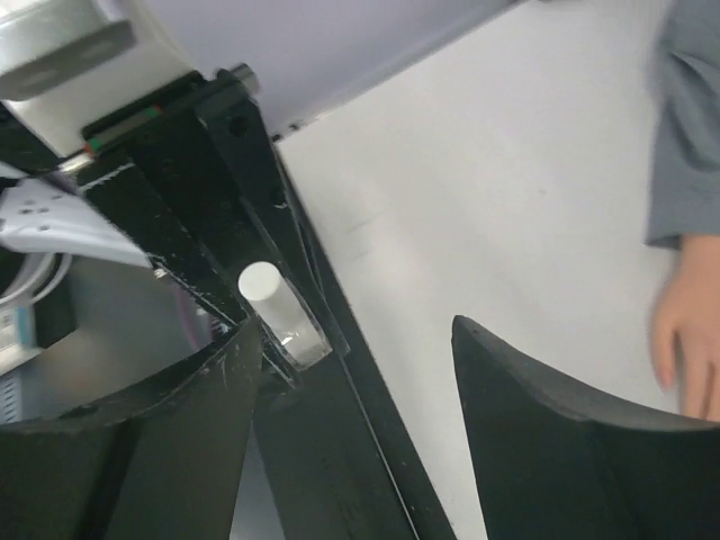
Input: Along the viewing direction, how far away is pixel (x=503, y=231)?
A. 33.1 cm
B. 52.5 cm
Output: B
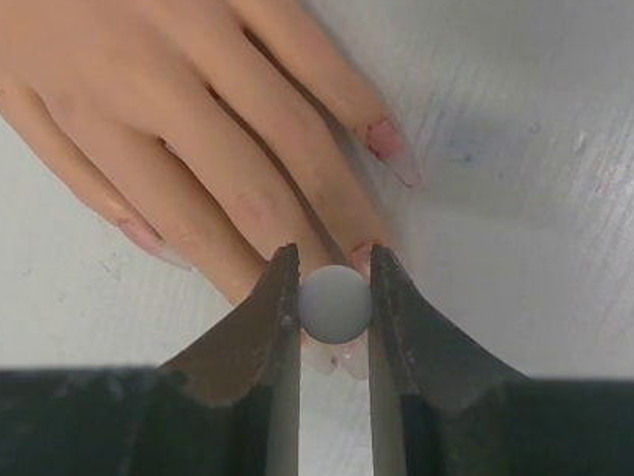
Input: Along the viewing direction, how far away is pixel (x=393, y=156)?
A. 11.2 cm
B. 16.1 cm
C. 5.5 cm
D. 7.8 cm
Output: B
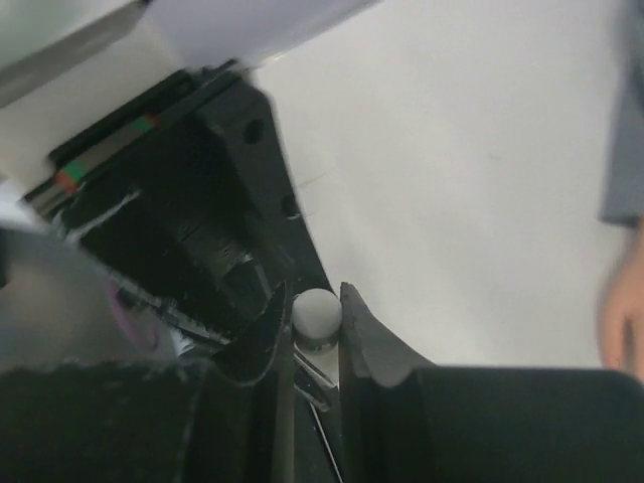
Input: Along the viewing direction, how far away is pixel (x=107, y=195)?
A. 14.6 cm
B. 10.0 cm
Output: B
